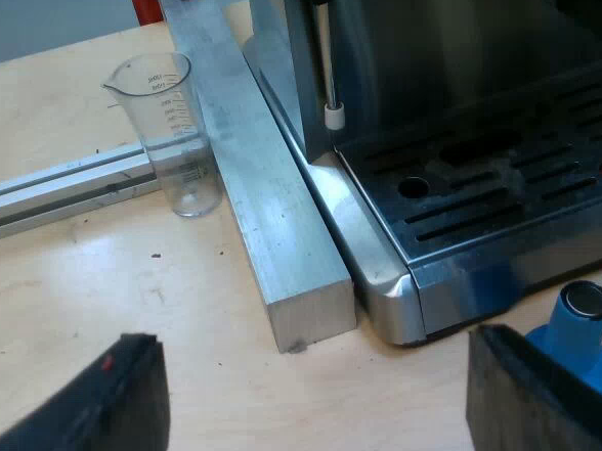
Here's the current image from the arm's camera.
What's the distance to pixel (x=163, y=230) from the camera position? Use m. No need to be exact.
Roughly 0.47 metres.
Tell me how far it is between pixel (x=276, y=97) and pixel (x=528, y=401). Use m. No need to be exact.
Estimated: 0.40 metres.
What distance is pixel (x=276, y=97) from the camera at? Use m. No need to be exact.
It's roughly 0.47 metres from the lens.
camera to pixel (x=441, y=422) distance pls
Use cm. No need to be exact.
Around 34 centimetres.
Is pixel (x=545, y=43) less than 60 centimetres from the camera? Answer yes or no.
Yes
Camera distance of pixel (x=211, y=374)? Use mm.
It's 378 millimetres away.
